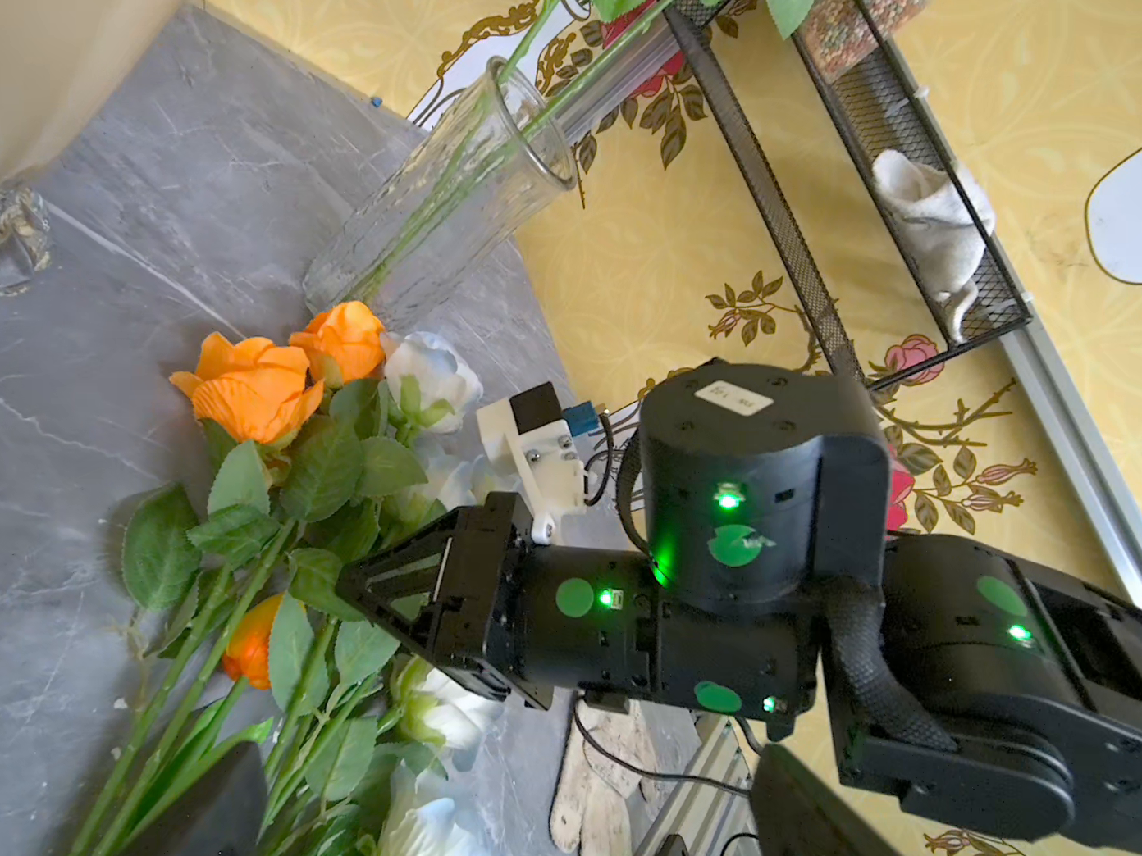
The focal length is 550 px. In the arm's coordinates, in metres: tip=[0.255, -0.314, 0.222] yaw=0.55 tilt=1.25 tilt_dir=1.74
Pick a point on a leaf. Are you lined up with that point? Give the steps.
Leaf: at (160, 561)
Where the gripper would land if lowered vertically: (96, 829)
Offset right in the picture ≈ -0.010 m (measured in the arm's xy plane; from this camera angle, the point appears right of the landing spot)
Offset up in the picture ≈ 0.100 m
Picture right, in the arm's axes = (cos(yaw), sin(yaw)) = (cos(0.55), sin(0.55)) = (0.853, 0.523)
Picture up, in the arm's axes = (-sin(yaw), cos(yaw)) = (-0.523, 0.853)
Move = offset right × picture right + offset up × picture up = -0.010 × (0.853, 0.523) + 0.100 × (-0.523, 0.853) = (-0.061, 0.080) m
Goal = tip + move = (0.255, -0.314) + (-0.061, 0.080) = (0.194, -0.234) m
Distance to move = √((-0.061)² + 0.080²) = 0.101 m
Lined up (within 0.02 m)? 0.101 ≥ 0.02, so no
